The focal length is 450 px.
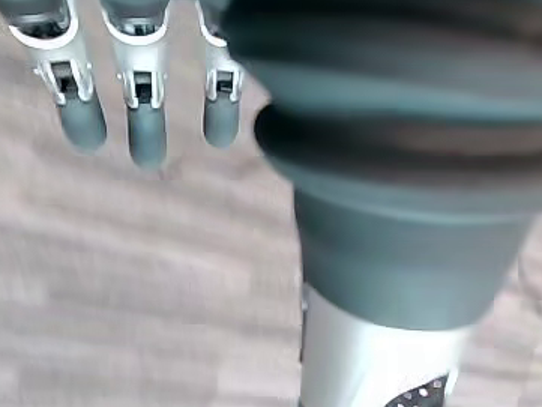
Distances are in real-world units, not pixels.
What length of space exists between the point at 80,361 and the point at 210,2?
0.602 m

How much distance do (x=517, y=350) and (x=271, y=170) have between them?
3.070 feet

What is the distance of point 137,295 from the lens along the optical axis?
2.004 ft

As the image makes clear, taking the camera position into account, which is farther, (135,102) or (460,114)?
(135,102)

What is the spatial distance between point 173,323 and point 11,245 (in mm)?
252

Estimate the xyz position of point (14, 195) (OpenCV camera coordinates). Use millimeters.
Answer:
(-309, -10, 512)

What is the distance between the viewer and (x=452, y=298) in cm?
7.3

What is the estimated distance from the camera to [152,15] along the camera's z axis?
10.3cm

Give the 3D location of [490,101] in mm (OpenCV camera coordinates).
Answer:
(23, -11, 54)

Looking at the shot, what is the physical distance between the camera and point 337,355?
0.085 meters

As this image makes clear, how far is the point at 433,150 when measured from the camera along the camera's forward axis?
58 millimetres

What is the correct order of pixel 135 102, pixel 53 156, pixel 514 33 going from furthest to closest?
pixel 53 156, pixel 135 102, pixel 514 33

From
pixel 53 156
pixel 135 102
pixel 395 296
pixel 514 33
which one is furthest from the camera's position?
pixel 53 156

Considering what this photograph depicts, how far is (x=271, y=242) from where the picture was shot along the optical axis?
29.40 inches

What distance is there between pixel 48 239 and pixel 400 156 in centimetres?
56.5

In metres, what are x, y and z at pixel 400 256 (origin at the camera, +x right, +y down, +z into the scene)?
(0.018, 0.008, 0.067)

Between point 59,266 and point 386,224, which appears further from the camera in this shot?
point 59,266

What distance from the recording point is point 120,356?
23.66 inches

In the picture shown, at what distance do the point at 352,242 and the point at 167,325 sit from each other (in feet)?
2.039

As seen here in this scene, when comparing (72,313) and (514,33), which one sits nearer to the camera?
(514,33)

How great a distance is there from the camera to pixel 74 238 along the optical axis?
0.556 metres

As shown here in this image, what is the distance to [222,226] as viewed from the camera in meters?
0.690

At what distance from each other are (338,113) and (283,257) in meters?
0.712
